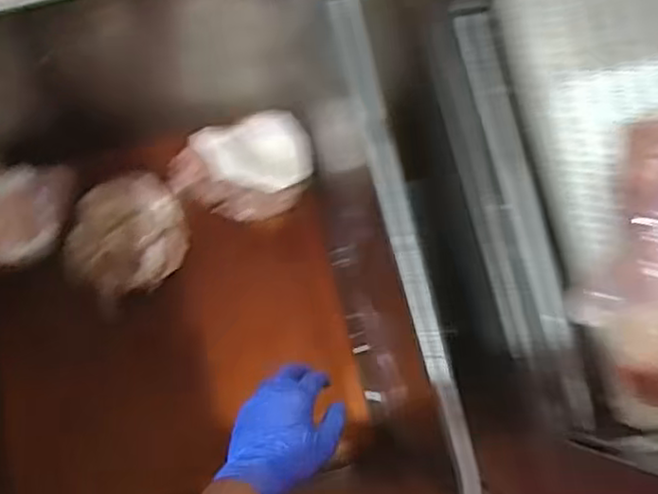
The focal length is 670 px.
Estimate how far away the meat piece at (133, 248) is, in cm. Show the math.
Endpoints: (114, 177), (114, 308)
Physical size ≈ 22.0 cm
Size in the image = 308 − 177 = 131 px
Depth = focal length × physical size ÷ size in the image = 670 × 22.0 ÷ 131 = 112.5 cm
